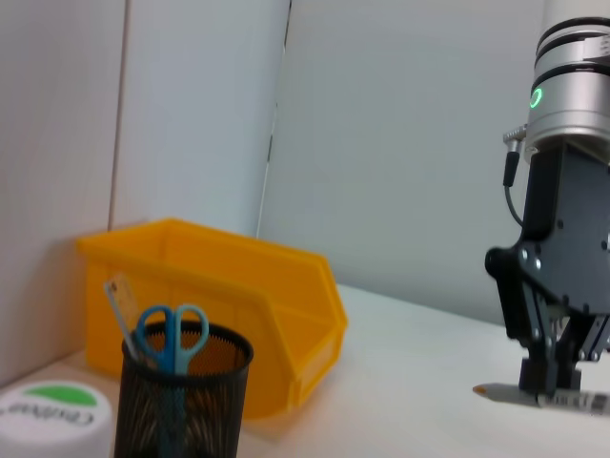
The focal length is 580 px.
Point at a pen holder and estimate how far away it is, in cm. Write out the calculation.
Pixel: (172, 415)
Edges: (120, 387), (244, 397)
Size in pixels = √((244 − 120)² + (397 − 387)²) = 124 px
Real size ≈ 7.6 cm
Distance = focal length × real size ÷ size in pixels = 580 × 7.6 ÷ 124 = 35.5 cm
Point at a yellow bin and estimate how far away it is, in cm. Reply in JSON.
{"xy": [214, 260], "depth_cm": 61.5}
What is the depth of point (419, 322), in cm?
78.9
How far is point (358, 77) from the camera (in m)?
0.88
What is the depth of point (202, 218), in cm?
77.1
